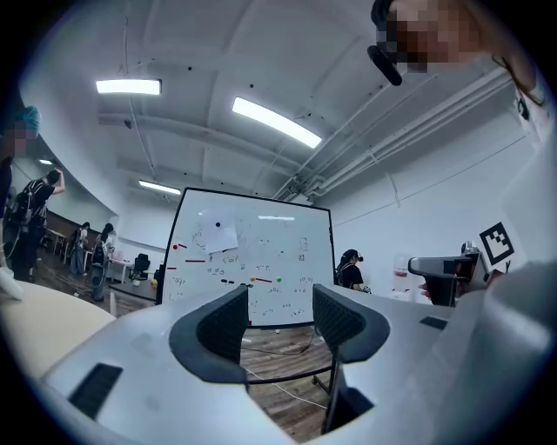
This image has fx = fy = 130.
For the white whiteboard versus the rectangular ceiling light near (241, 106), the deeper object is the rectangular ceiling light.
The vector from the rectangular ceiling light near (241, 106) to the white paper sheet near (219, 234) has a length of 147.7 cm.
